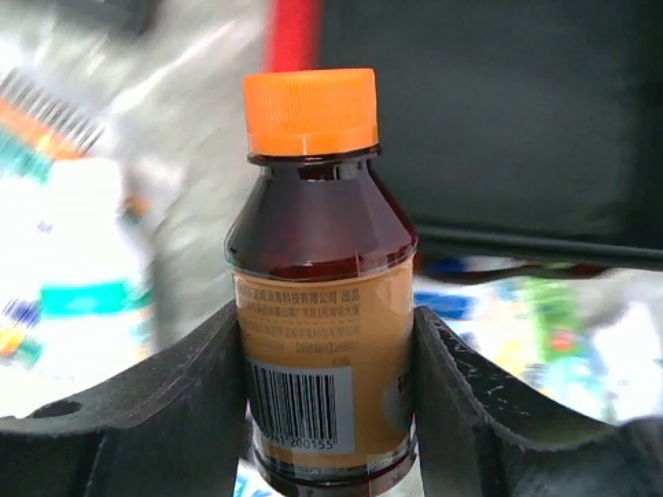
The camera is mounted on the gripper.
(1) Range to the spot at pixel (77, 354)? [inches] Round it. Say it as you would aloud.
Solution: Nine inches.
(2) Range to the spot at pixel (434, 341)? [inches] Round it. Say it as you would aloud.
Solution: Four inches.
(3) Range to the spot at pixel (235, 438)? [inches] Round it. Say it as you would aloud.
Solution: Five inches.
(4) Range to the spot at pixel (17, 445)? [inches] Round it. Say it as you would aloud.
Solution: Two inches.
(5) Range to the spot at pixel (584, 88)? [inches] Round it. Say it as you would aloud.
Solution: Thirteen inches.
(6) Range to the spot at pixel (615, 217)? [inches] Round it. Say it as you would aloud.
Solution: Thirteen inches.
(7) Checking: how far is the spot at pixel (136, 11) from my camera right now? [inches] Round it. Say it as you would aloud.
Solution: Nine inches.
